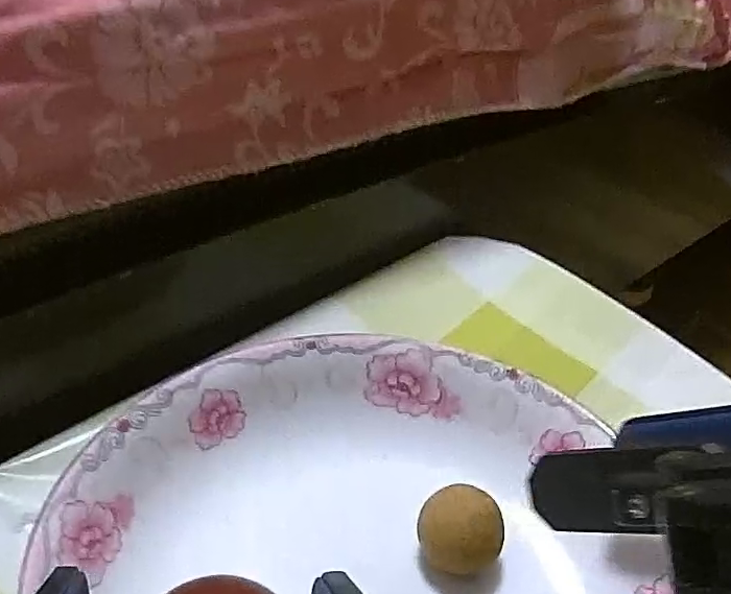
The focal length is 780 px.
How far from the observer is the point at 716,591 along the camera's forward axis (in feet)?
0.34

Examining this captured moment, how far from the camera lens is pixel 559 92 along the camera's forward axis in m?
0.38

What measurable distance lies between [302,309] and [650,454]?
18.4cm

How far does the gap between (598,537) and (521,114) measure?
0.23m

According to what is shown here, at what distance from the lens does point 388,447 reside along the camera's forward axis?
24.8 cm

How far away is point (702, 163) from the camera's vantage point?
1.853 ft

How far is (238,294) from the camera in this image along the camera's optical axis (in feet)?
0.93

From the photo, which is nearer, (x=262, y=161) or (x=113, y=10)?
(x=113, y=10)

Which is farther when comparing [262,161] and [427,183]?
[427,183]

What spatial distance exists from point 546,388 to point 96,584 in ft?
0.49

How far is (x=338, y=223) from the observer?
1.002 feet

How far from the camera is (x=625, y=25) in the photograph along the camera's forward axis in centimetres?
40.6

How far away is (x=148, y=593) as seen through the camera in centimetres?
19.4

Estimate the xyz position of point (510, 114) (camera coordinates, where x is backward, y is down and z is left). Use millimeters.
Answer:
(-373, -90, -73)

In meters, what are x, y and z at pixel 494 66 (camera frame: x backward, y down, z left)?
(-0.345, -0.106, -0.062)

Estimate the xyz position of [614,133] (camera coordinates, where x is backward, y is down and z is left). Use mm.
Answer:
(-438, -98, -150)

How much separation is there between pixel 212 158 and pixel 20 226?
0.240 ft

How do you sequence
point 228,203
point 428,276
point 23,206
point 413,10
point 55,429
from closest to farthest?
point 23,206 < point 55,429 < point 228,203 < point 413,10 < point 428,276

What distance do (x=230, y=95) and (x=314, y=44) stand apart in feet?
0.13

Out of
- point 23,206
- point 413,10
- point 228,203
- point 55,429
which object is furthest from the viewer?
point 413,10

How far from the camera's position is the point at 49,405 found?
0.803ft

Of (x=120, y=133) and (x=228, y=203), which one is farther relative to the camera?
(x=228, y=203)

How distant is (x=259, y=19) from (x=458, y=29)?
103 mm
